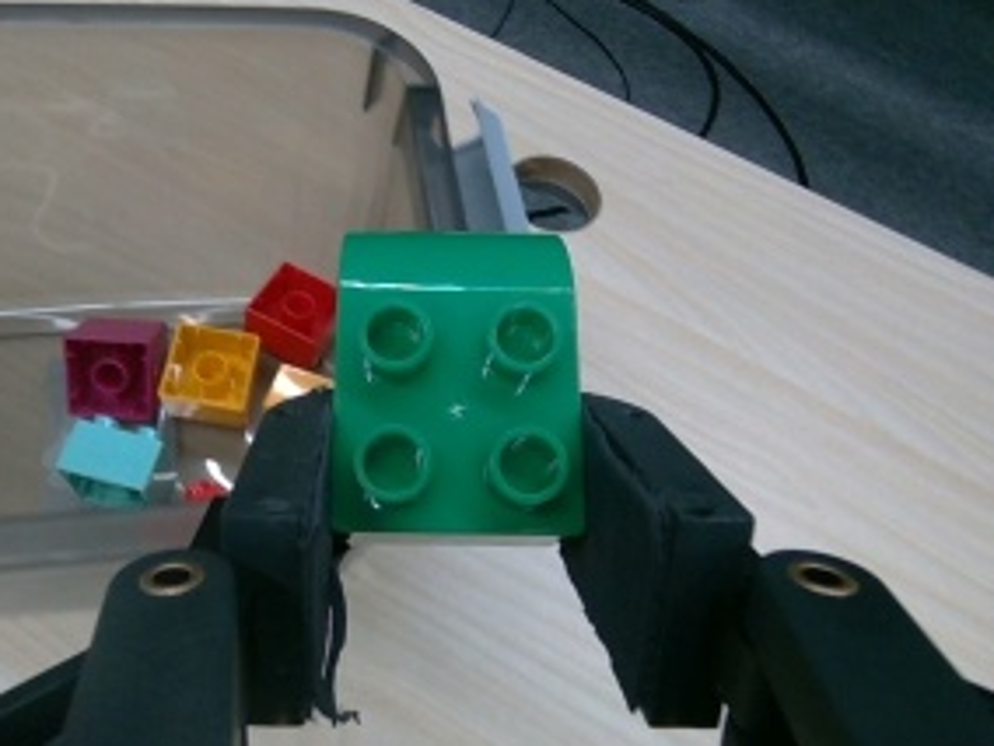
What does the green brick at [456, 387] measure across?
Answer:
~3.1 centimeters
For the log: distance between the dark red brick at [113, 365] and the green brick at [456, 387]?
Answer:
~22.6 centimeters
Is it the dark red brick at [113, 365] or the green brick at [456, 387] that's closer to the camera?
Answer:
the green brick
